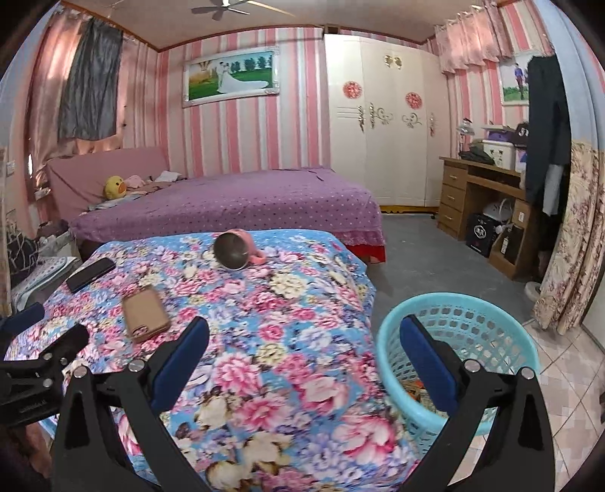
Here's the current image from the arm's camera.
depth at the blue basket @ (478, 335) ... 29.8 centimeters
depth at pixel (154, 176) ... 241.7 centimeters
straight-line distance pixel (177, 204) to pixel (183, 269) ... 90.9 centimeters
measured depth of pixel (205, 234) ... 59.2 centimeters
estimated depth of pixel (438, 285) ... 121.9 centimeters
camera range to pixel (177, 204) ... 117.7 centimeters
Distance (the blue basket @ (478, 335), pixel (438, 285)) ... 105.3 centimeters
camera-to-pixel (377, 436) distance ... 15.4 centimeters
